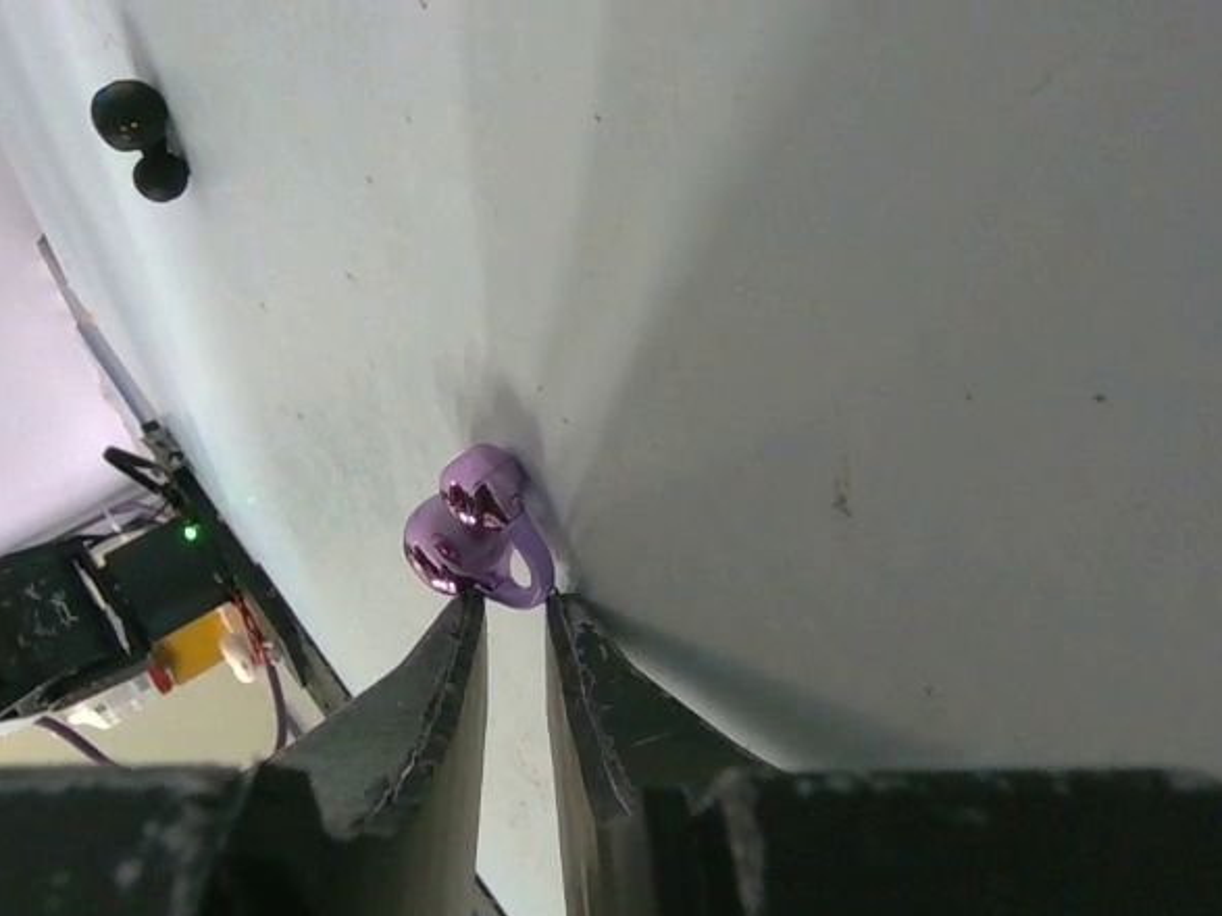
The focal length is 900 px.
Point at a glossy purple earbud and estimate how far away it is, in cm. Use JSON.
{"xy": [471, 531], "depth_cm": 14.7}
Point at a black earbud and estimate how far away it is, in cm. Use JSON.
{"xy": [142, 136], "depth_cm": 20.1}
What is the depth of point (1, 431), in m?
0.769
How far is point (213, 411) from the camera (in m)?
0.370
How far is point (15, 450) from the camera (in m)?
0.791
